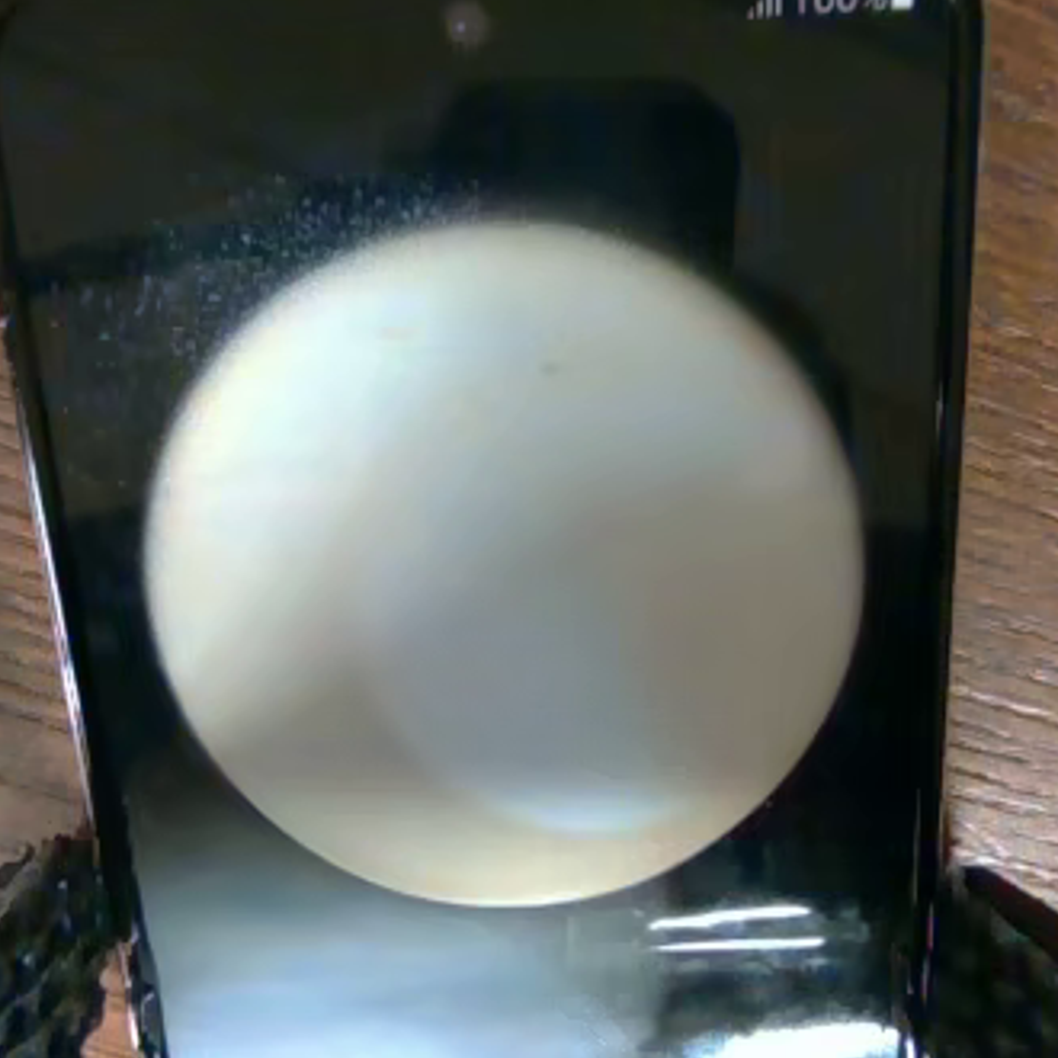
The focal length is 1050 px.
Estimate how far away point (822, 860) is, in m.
0.090
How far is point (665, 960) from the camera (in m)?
0.093
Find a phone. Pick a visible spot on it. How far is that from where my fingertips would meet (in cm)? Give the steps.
Where the fingertips would meet: pixel (520, 915), depth ≈ 9.5 cm
Phone: pixel (242, 123), depth ≈ 7.5 cm
Ahead = object depth - fingertip depth = 7.5 - 9.5 = -2.0 cm
Right of the fingertips ≈ -2.0 cm
Down from the fingertips ≈ -6.4 cm
Distance = √(ahead² + right² + down²) = √((-2.0)² + (-2.0)² + (-6.4)²) = 7.0 cm
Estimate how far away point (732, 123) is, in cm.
7.5
